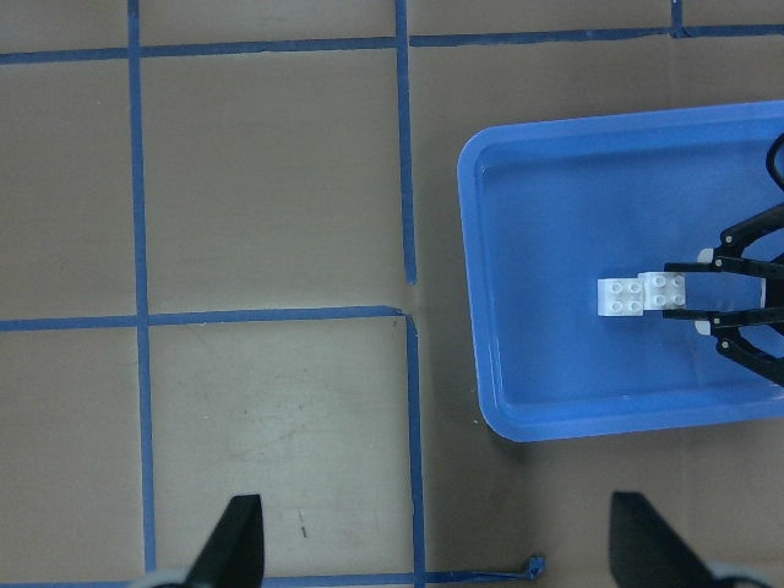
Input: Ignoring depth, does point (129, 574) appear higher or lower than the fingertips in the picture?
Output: Point (129, 574) is lower in the picture.
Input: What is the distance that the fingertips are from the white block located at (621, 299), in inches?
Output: Close to 14.9in.
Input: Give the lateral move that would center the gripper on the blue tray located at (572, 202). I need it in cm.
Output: Roughly 14.3cm to the right.
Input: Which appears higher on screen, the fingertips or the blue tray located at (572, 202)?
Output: In the photo, the blue tray located at (572, 202) appears higher than the fingertips.
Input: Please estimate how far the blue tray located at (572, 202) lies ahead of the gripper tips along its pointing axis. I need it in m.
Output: 0.361m.
